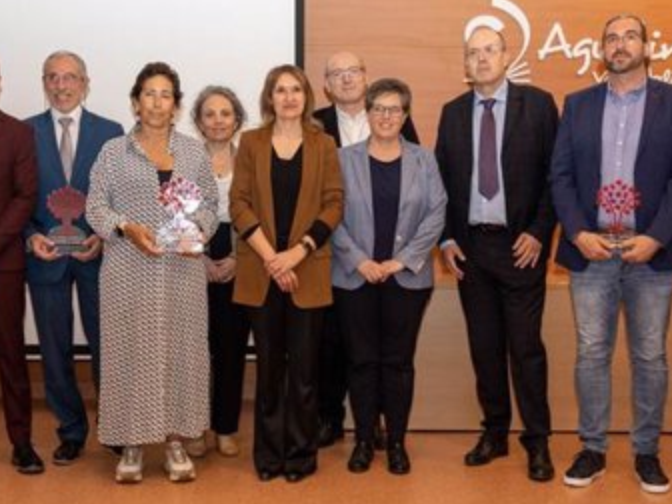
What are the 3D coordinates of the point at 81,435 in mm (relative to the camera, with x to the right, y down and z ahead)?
(-1170, 840, 4890)

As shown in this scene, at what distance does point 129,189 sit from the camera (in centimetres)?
433

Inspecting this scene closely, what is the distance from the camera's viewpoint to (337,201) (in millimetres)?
4376

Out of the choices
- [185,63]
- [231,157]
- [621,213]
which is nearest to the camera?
[621,213]

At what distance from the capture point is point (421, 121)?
21.5 feet

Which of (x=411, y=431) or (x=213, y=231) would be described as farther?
(x=411, y=431)

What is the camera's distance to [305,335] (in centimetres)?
442

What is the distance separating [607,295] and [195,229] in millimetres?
1702

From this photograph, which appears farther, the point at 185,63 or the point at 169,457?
the point at 185,63

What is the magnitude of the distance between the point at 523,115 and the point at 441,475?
1580 mm

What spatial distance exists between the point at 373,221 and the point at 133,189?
3.28ft

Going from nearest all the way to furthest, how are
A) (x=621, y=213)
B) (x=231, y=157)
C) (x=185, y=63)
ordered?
(x=621, y=213), (x=231, y=157), (x=185, y=63)

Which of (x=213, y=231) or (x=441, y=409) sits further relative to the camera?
(x=441, y=409)

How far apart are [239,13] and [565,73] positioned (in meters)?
2.03

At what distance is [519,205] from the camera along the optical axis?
4396 millimetres

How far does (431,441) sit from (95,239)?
1.91m

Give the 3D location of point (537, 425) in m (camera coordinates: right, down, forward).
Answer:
(0.85, 0.73, 4.49)

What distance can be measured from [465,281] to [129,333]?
1.43m

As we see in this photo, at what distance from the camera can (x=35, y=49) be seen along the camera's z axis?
6.25 metres

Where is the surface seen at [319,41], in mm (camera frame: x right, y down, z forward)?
(-104, -1297, 6476)

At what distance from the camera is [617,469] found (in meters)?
4.67

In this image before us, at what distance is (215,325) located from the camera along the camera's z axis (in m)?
4.84

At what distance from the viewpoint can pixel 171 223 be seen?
4287 mm
